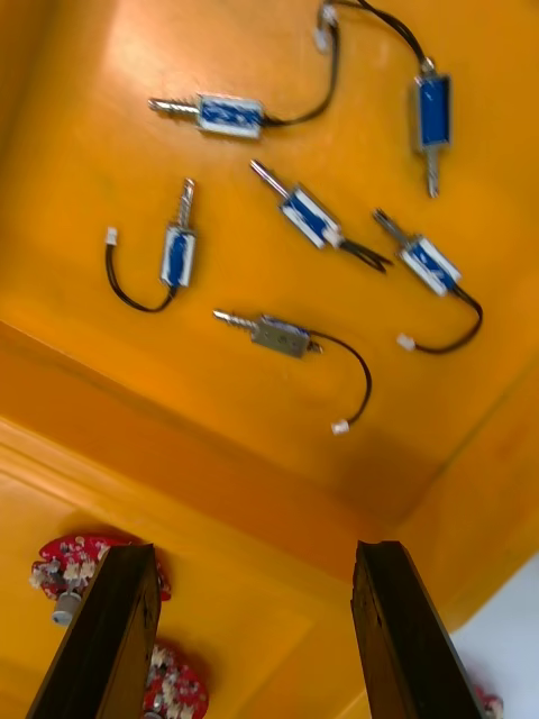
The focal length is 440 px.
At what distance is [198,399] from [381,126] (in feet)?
0.576

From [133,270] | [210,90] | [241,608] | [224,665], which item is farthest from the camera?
[224,665]

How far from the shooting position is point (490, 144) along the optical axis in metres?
0.212

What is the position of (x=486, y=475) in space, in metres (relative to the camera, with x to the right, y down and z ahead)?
(0.125, 0.070, 0.240)

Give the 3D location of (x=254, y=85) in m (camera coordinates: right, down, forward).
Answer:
(-0.002, -0.125, 0.209)

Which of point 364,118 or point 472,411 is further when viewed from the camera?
point 472,411

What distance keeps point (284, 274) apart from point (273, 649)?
0.281 metres

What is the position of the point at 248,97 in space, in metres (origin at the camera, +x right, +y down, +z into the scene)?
(-0.005, -0.121, 0.211)

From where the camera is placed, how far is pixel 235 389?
261mm

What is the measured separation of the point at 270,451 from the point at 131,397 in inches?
3.54

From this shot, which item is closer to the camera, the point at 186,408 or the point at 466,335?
the point at 466,335

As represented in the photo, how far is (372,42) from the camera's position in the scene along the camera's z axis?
0.201 m

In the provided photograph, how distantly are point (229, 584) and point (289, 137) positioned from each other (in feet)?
0.942

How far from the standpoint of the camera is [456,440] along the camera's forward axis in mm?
264

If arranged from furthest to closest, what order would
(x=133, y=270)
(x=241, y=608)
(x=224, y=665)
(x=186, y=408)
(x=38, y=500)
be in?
(x=224, y=665) > (x=241, y=608) > (x=38, y=500) > (x=186, y=408) > (x=133, y=270)

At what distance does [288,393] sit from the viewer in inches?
10.24

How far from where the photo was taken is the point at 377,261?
0.759 feet

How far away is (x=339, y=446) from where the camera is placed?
27.0 cm

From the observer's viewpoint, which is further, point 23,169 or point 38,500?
point 38,500

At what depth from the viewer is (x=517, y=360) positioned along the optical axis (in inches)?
9.68

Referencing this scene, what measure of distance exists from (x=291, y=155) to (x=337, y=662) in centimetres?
30.3

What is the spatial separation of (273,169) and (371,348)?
0.360 feet

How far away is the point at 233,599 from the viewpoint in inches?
12.31
